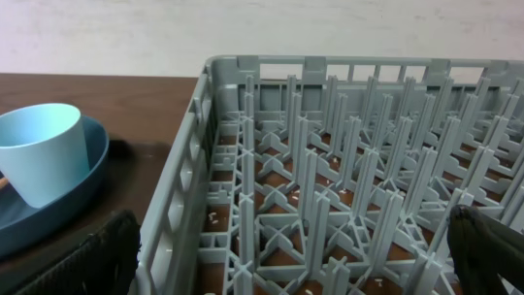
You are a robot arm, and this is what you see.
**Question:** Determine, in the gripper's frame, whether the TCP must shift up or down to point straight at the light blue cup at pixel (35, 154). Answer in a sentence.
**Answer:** For pointing at the light blue cup at pixel (35, 154), the required vertical shift in gripper coordinates is down.

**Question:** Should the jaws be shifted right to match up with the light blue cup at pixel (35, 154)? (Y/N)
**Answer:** N

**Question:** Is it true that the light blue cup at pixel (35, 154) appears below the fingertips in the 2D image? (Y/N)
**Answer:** N.

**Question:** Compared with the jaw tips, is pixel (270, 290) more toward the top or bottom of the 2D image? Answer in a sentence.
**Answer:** Pixel (270, 290) is closer to the bottom edge than the jaw tips.

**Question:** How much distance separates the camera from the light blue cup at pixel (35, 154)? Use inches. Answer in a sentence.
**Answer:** The light blue cup at pixel (35, 154) sits about 10.3 inches away.

